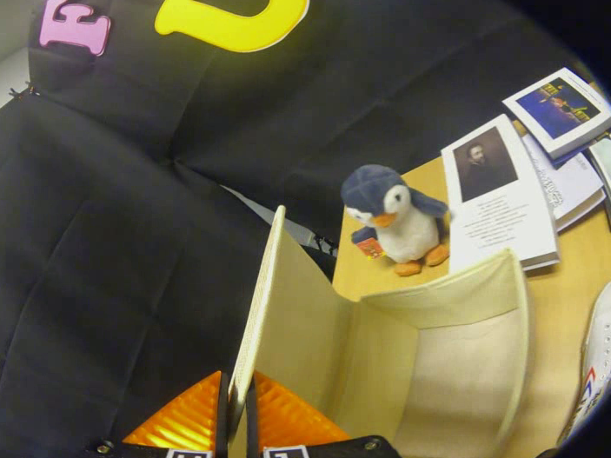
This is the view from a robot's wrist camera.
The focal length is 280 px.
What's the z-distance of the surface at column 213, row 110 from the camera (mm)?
717

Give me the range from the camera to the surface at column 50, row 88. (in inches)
24.9

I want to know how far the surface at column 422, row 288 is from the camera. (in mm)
283

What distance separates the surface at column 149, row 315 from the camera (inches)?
28.1

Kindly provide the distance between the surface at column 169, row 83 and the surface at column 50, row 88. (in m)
0.595

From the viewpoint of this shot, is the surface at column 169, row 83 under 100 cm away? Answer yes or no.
yes

